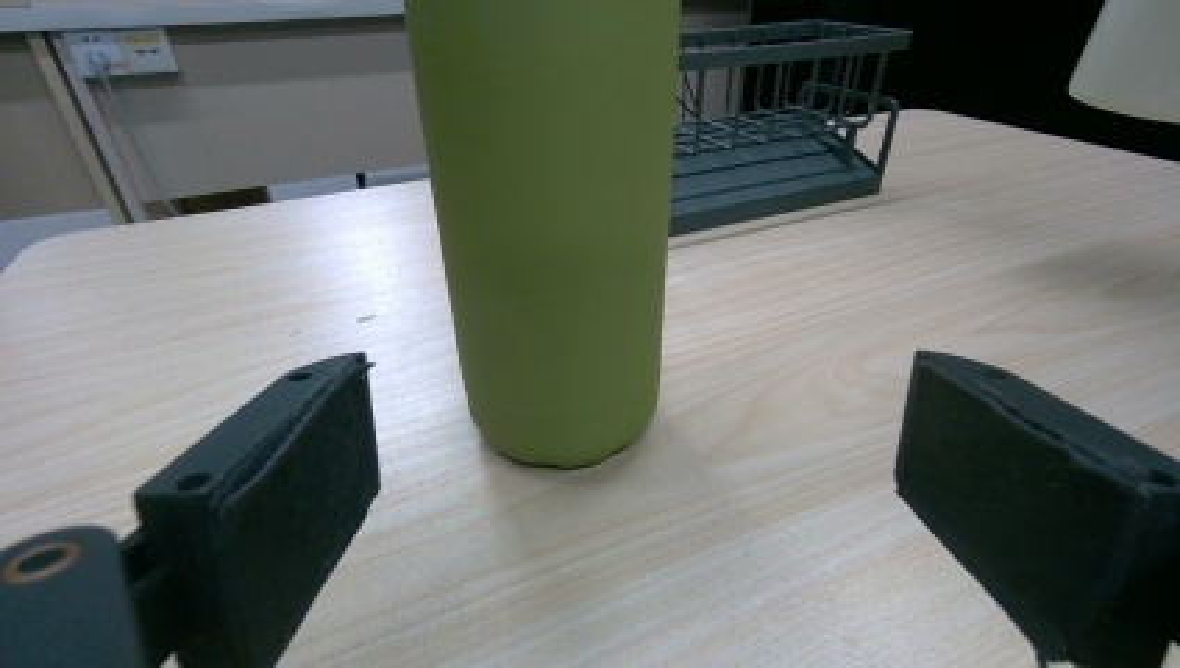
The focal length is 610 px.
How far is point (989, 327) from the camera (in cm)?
27.8
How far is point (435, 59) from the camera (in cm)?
14.2
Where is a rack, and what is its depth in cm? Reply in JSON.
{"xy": [769, 165], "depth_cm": 41.4}
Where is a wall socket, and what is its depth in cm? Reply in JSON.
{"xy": [132, 51], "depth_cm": 120.6}
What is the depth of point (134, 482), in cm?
20.3
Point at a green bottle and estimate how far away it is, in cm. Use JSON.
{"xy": [544, 73], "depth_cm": 13.8}
